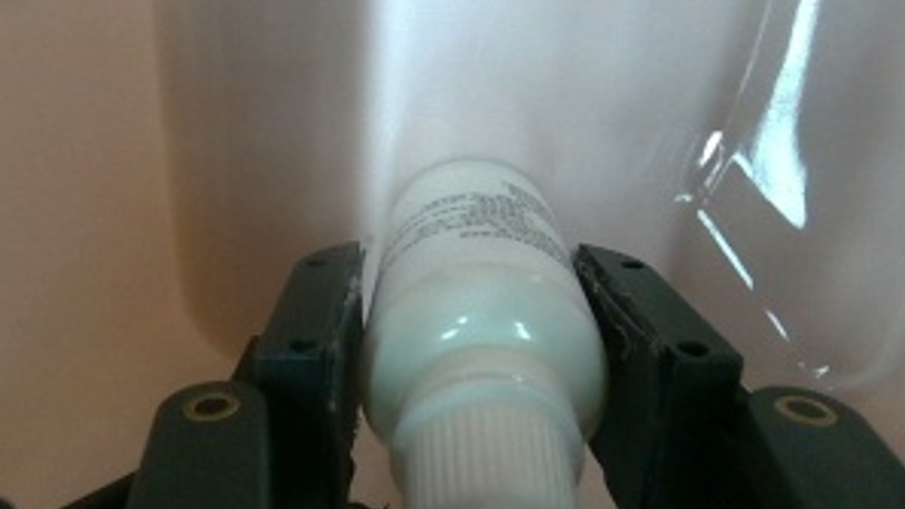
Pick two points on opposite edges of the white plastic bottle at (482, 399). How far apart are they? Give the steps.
Physical size ≈ 2.7 cm
Endpoints: (367, 399), (601, 399)
Size in pixels = 601 − 367 = 234 px
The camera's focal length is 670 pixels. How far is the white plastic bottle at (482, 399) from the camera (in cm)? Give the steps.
Depth = focal length × physical size / size in pixels = 670 × 2.7 / 234 = 7.7 cm
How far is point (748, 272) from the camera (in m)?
0.123
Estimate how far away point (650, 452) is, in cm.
7.5
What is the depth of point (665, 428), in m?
0.074
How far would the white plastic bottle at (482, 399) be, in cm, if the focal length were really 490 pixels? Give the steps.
Depth = focal length × physical size / size in pixels = 490 × 2.7 / 234 = 5.7 cm
